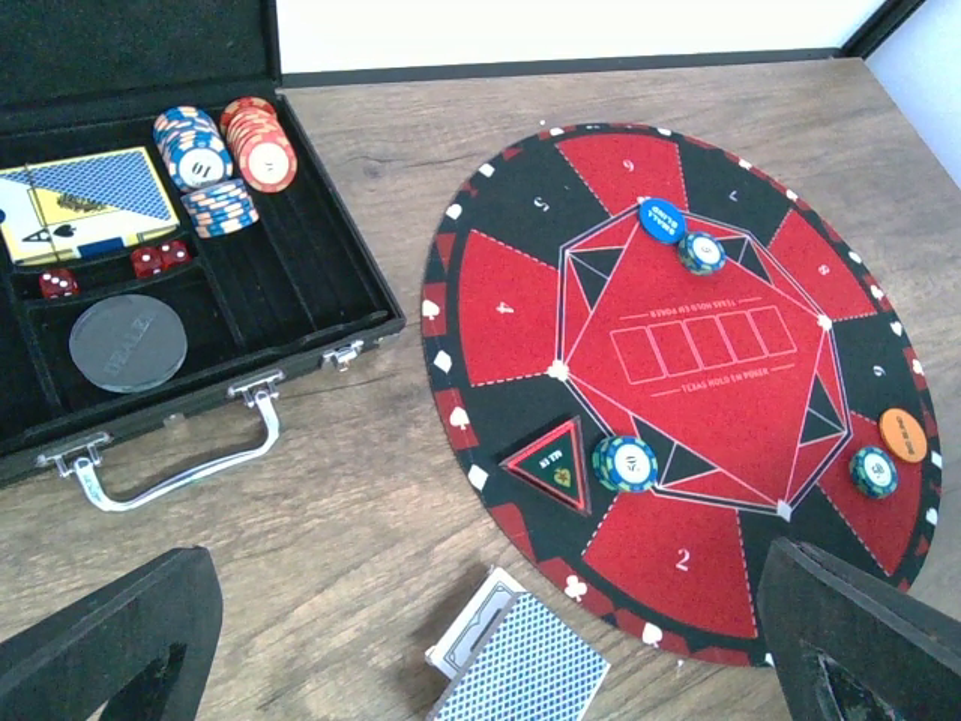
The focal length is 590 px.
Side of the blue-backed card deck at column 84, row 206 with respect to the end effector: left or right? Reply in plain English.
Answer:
The lateral correction needed for the blue-backed card deck at column 84, row 206 is to the left.
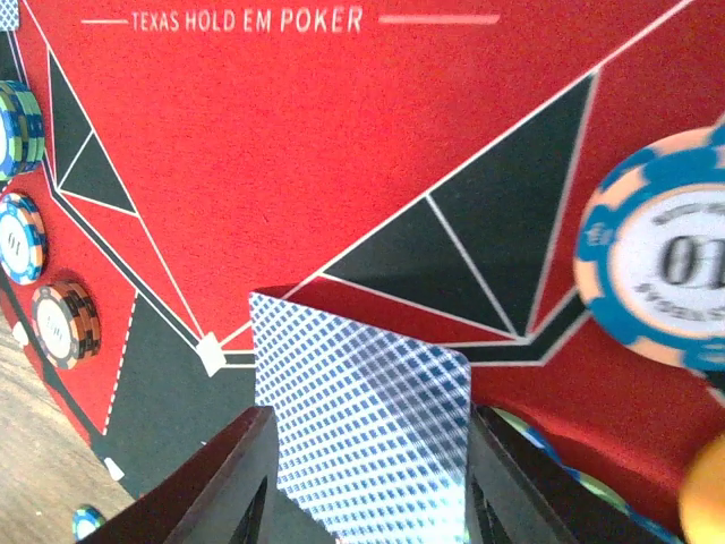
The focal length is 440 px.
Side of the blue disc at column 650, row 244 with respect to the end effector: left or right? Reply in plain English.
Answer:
The lateral correction needed for the blue disc at column 650, row 244 is to the right.
